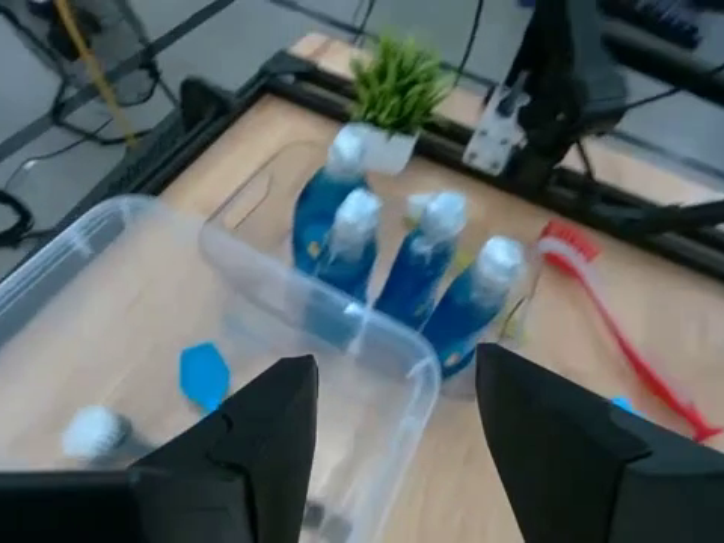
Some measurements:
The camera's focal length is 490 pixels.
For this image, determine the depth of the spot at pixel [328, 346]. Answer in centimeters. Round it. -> 37 centimeters
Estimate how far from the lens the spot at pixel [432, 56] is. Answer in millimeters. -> 513 millimeters
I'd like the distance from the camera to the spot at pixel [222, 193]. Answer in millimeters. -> 546 millimeters
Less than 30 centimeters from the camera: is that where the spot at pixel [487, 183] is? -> nope
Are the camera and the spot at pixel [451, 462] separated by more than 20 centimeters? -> yep
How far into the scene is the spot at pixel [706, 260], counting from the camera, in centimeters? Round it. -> 59 centimeters
